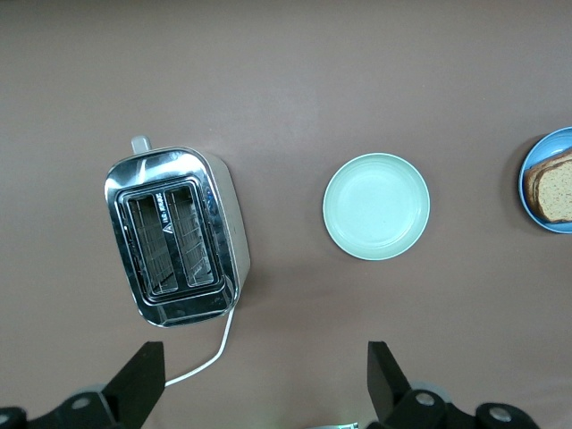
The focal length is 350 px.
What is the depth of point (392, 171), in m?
0.644
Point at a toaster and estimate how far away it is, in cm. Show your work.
Pixel: (172, 197)
Opposite edges: (159, 149), (201, 320)
Size in pixels = √((201 − 159)² + (320 − 149)²) = 176 px
Physical size ≈ 24.3 cm
Depth = focal length × physical size / size in pixels = 350 × 24.3 / 176 = 48.3 cm
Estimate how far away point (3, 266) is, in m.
0.662
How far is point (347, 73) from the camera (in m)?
0.631
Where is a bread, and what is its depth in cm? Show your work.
Pixel: (552, 185)
Opposite edges: (553, 166), (553, 222)
Size in pixels = 222 − 166 = 56 px
Physical size ≈ 10.3 cm
Depth = focal length × physical size / size in pixels = 350 × 10.3 / 56 = 64.4 cm
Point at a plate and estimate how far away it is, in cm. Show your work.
Pixel: (376, 198)
Opposite edges: (323, 206), (429, 206)
Size in pixels = 429 − 323 = 106 px
Physical size ≈ 19.8 cm
Depth = focal length × physical size / size in pixels = 350 × 19.8 / 106 = 65.4 cm
